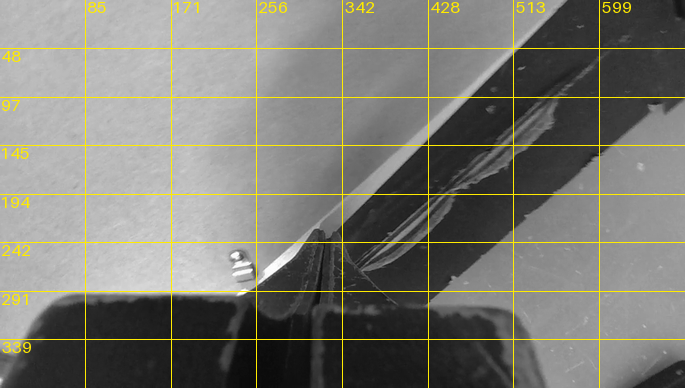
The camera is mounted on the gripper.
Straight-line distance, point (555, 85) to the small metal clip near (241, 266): 18.1 centimetres.
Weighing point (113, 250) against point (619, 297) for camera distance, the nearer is point (113, 250).
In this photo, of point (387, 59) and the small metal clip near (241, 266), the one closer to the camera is point (387, 59).
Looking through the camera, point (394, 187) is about 17.5 centimetres away.
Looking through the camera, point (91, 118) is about 13.4 centimetres away.
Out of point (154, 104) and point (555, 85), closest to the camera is point (154, 104).
